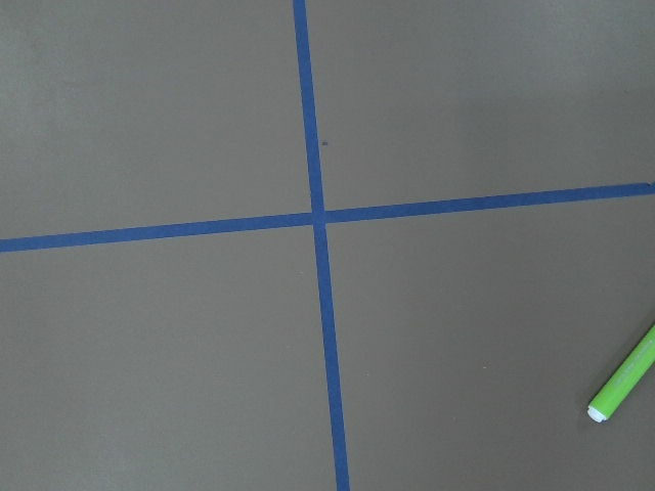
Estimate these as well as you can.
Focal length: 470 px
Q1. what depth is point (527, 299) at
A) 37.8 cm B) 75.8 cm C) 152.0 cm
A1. A)

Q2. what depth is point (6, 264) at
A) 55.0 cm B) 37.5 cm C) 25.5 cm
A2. B)

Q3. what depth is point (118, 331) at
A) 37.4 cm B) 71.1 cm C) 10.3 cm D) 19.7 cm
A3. A)

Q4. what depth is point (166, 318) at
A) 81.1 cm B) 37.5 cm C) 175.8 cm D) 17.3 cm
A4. B)

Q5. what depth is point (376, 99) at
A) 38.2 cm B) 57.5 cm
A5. A)

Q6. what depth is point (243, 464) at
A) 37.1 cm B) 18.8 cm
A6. A)

